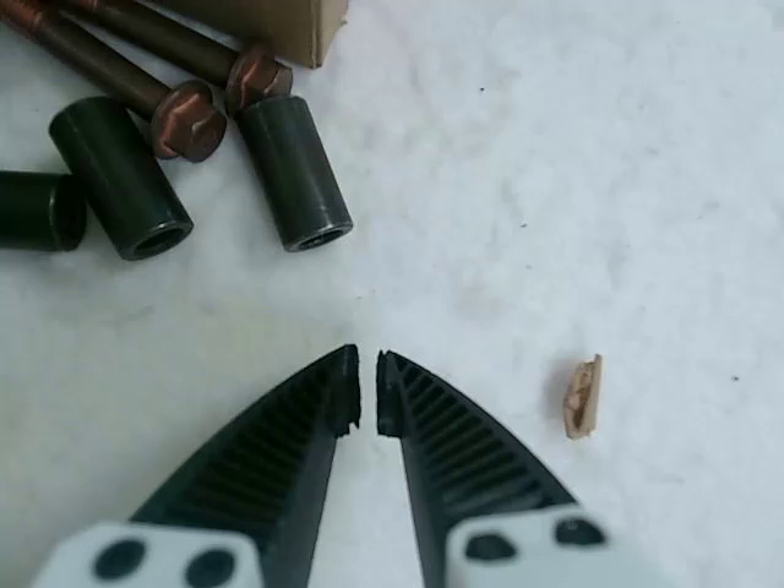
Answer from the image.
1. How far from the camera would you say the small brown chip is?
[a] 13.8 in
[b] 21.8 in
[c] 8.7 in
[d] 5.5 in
d
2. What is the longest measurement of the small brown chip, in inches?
0.8 in
